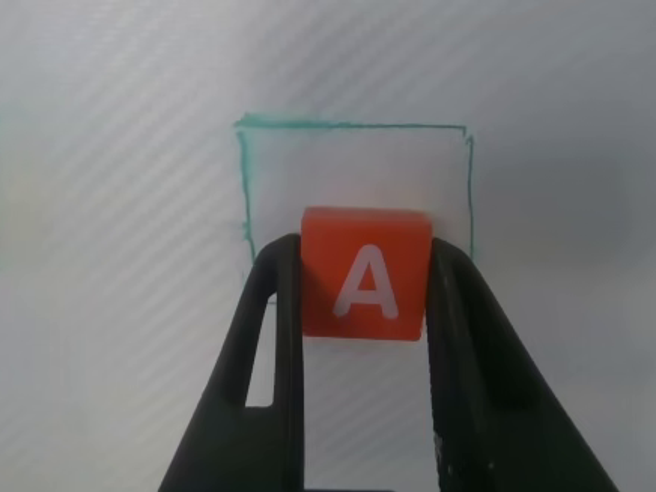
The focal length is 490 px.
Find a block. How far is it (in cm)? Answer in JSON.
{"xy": [366, 274], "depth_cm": 11.6}
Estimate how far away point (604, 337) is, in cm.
13.6
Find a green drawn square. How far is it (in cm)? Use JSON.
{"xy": [357, 133], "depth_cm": 11.9}
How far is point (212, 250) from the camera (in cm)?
12.9
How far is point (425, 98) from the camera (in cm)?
11.7
